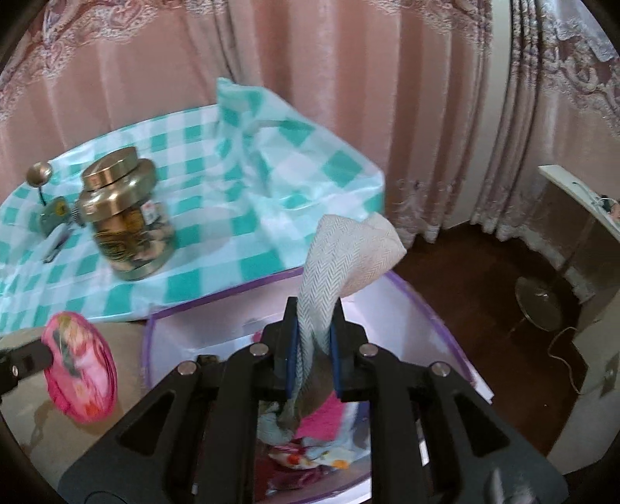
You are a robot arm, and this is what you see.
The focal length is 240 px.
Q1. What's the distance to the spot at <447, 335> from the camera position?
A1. It's roughly 22.6 centimeters from the lens.

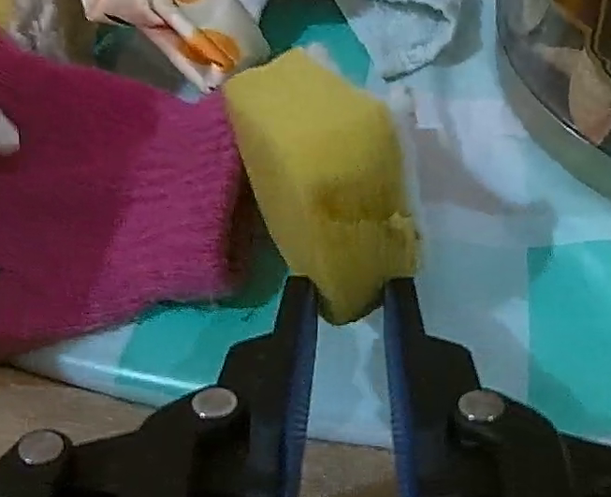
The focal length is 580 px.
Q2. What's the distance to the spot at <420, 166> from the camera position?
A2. It's roughly 17.5 centimeters from the lens.

